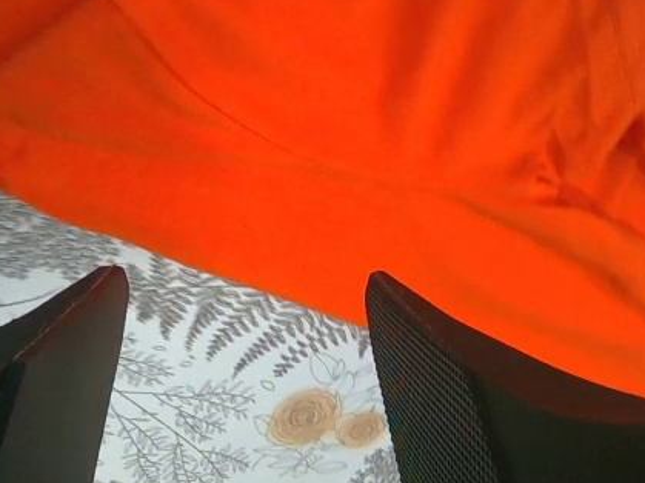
(1) Tell me which of point (474, 156) and point (86, 388) is more distant from the lens. Tell me briefly.
Solution: The more distant is point (474, 156).
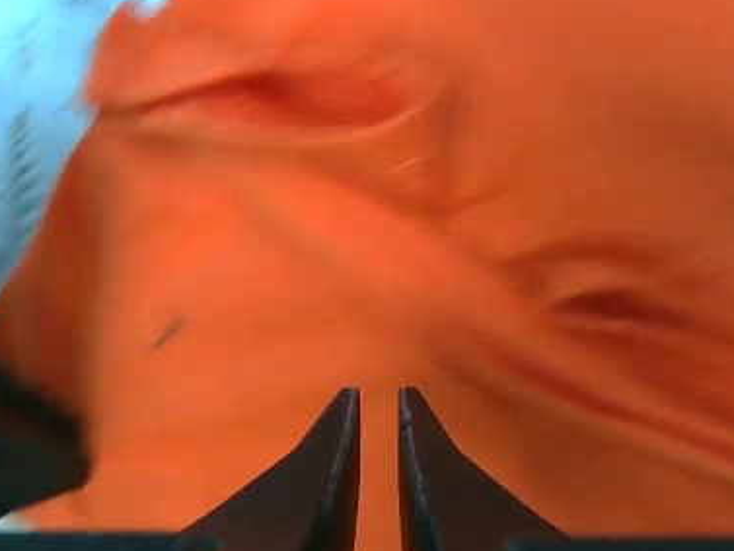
(2) Tell me which of point (26, 324) and point (312, 320) is more distant from the lens. Tell me briefly.
Solution: The more distant is point (26, 324).
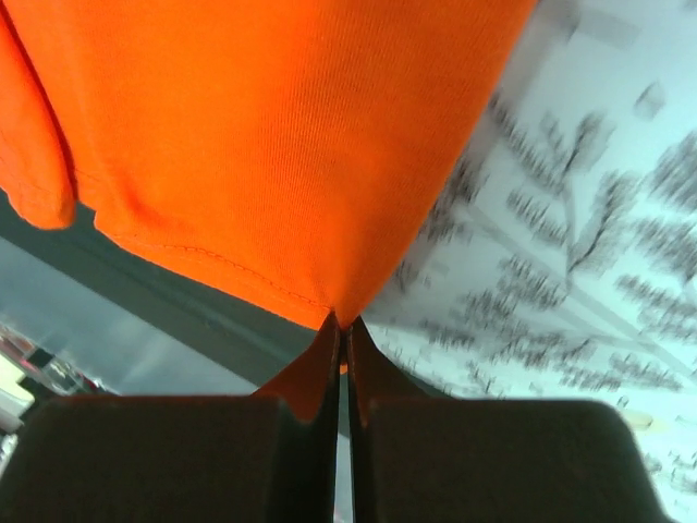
(3) Tell me which of point (87, 355) and point (619, 270) is more distant from the lens. Tell me briefly.
Solution: The more distant is point (87, 355).
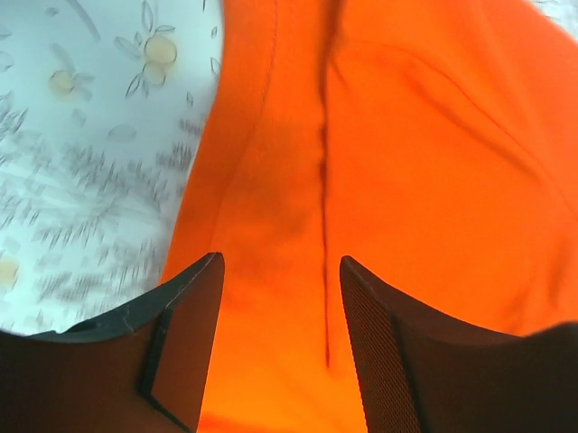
(4) Tell me which of point (408, 358) and point (140, 279) is more distant from the lens. Tell me briefly.
Solution: The more distant is point (140, 279).
